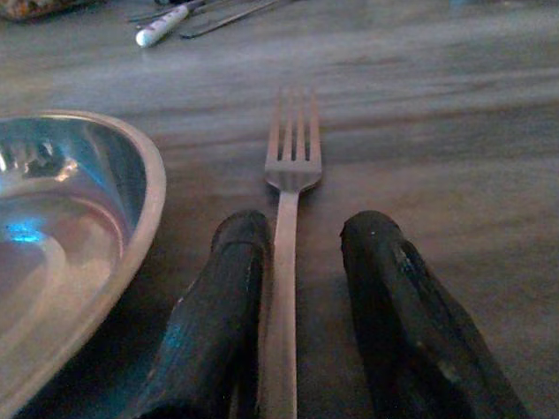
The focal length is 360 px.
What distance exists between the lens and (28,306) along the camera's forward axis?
10.9 cm

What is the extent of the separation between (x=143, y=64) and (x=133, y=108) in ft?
0.224

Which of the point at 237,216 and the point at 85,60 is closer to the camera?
the point at 237,216

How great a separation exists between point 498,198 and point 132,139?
124mm

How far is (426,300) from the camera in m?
0.066

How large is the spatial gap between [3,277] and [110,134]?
0.059 meters

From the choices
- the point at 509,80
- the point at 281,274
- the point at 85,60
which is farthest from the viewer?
the point at 85,60

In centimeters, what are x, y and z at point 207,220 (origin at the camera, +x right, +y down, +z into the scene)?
(-2.5, 0.4, 12.7)

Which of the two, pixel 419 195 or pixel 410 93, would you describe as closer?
pixel 419 195

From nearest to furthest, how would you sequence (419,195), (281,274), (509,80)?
(281,274) < (419,195) < (509,80)

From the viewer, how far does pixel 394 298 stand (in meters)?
0.066

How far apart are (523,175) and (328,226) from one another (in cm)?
7.4

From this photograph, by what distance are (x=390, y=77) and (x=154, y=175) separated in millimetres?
148

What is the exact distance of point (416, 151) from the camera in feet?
0.474

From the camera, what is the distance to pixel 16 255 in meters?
0.124

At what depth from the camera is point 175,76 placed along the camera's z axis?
22.7 centimetres

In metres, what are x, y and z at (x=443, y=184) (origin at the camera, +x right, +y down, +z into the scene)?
(0.060, -0.009, 0.129)

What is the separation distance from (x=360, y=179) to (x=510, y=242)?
53 mm

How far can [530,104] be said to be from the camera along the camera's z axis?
159 millimetres

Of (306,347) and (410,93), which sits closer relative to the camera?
(306,347)

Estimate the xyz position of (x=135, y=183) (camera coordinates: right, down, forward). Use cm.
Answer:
(-4.8, -0.9, 11.9)

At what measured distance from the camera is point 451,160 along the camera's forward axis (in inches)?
5.41

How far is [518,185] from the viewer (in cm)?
12.4
